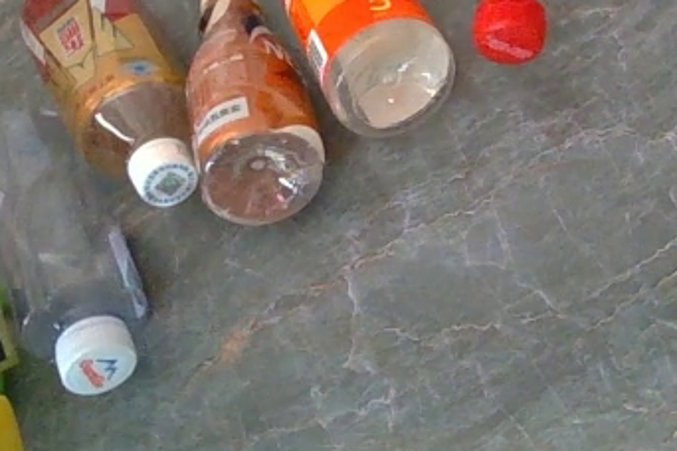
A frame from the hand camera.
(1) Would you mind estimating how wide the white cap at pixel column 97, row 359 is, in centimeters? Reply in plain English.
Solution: From the image, the width of the white cap at pixel column 97, row 359 is estimated at 3.3 cm.
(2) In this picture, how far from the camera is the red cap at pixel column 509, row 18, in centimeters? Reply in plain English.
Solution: Along the camera's viewing axis, the red cap at pixel column 509, row 18 is 31.0 cm out.
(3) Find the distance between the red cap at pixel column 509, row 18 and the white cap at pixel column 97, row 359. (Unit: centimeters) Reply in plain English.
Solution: The actual distance between the red cap at pixel column 509, row 18 and the white cap at pixel column 97, row 359 is close to 22.5 cm.
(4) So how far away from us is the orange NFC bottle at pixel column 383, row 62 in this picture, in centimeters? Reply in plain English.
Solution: The camera sees the orange NFC bottle at pixel column 383, row 62 at a depth of 33.1 cm.
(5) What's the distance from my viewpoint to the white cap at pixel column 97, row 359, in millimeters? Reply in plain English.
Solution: The z-distance from the camera to the white cap at pixel column 97, row 359 is 329 mm.
